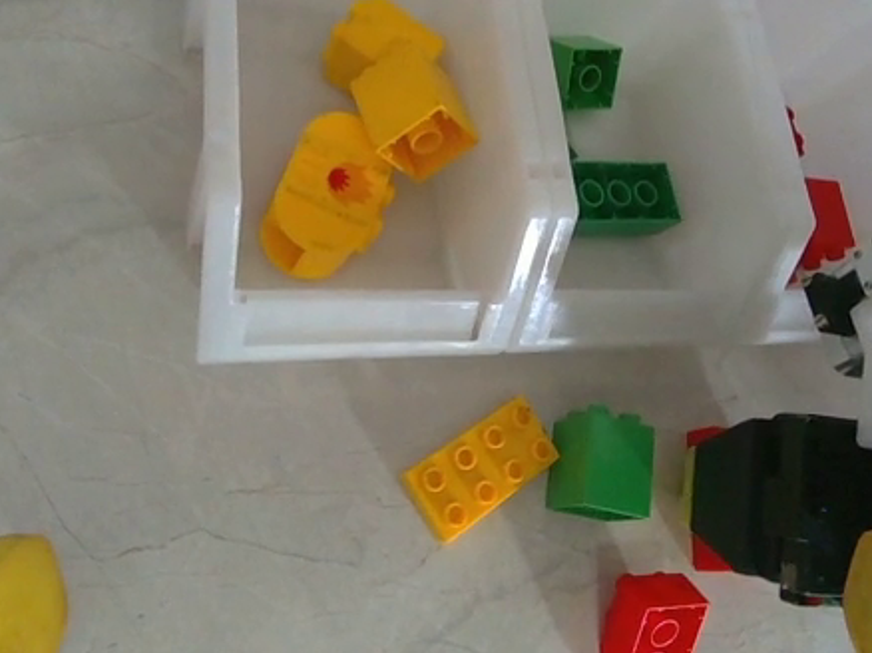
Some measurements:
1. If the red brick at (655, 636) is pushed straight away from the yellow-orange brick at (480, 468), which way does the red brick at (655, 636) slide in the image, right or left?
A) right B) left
A
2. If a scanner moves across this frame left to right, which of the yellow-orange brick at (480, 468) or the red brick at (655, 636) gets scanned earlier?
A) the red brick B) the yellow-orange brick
B
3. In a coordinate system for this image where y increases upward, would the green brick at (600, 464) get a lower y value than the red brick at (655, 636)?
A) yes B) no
B
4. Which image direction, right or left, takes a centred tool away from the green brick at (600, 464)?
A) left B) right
A
